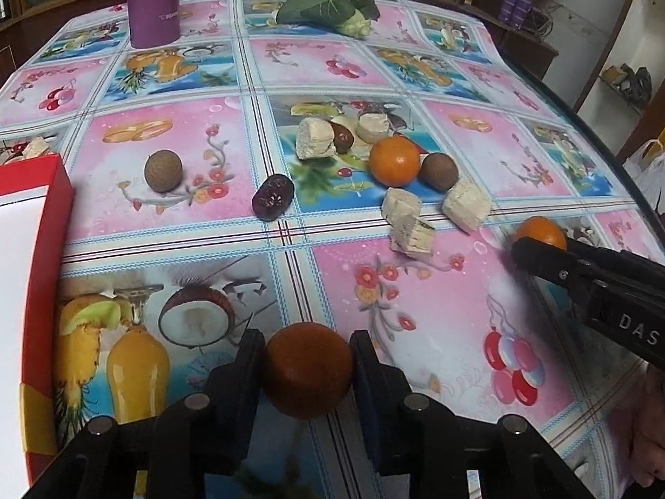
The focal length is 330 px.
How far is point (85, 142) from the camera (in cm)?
19.5
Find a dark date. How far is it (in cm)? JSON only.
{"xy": [272, 203], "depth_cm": 16.5}
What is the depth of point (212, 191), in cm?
18.1
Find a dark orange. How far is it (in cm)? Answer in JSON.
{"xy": [307, 370], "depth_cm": 10.0}
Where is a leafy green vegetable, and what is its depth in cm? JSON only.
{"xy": [329, 8], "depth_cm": 34.8}
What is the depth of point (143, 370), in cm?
12.0
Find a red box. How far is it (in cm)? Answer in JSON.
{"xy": [40, 265], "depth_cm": 11.1}
